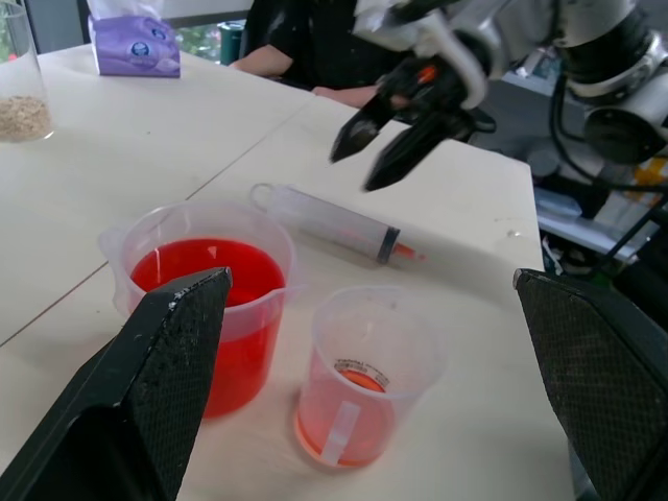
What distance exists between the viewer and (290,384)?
278mm

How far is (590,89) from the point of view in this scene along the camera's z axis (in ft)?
1.09

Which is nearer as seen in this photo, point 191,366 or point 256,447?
point 191,366

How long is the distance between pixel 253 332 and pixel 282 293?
0.03 metres

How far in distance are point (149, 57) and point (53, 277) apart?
443 mm

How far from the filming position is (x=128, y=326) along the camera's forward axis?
6.7 centimetres

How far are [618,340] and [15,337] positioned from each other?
0.33m

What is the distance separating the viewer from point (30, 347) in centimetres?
26.2

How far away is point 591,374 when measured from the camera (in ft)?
0.23

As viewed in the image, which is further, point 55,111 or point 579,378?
point 55,111

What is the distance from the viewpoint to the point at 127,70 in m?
0.61

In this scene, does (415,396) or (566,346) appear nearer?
(566,346)

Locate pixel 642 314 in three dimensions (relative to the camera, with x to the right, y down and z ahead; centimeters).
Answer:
(5.2, 1.0, 6.9)

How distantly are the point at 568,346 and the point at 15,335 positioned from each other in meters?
0.32

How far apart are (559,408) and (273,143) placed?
0.52m

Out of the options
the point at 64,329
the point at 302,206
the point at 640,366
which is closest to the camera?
the point at 640,366

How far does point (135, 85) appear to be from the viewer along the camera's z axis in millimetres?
608

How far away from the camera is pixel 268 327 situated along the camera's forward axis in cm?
22.1

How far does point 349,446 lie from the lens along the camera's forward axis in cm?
22.6

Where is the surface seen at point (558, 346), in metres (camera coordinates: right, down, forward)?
(0.045, 0.019, 0.082)

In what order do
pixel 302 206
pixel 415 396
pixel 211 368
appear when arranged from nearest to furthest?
pixel 211 368 → pixel 415 396 → pixel 302 206

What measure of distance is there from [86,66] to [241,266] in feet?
1.87

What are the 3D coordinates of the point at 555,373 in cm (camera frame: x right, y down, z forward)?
(4.5, 2.5, 8.3)
